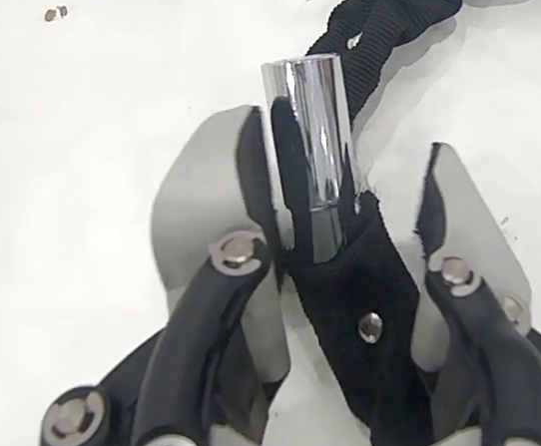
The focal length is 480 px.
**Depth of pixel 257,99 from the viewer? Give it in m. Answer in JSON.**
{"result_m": 0.153}

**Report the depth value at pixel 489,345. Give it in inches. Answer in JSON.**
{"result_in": 3.0}

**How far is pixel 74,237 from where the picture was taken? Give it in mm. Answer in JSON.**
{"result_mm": 163}

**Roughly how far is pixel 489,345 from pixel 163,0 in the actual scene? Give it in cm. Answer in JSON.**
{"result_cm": 15.5}

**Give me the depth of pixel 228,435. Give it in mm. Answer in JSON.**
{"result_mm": 72}

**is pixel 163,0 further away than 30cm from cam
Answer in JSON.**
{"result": false}

